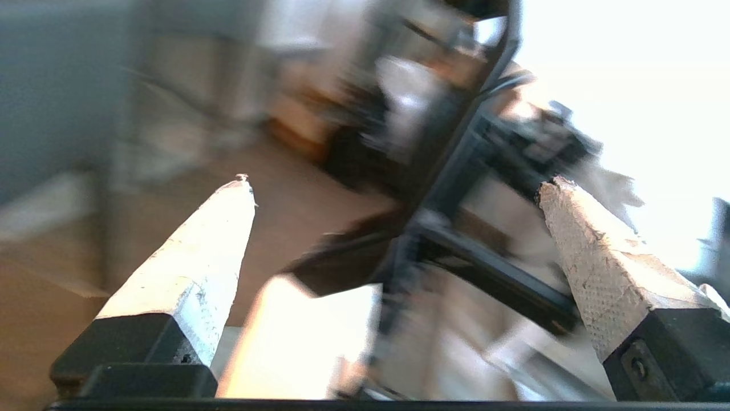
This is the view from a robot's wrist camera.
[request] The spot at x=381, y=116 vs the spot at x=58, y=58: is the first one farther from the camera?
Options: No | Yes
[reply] Yes
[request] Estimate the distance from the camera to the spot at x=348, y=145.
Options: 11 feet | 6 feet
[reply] 6 feet
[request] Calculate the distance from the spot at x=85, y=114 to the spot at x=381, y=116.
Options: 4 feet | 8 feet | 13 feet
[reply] 4 feet
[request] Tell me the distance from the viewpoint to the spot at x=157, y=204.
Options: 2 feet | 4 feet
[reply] 4 feet
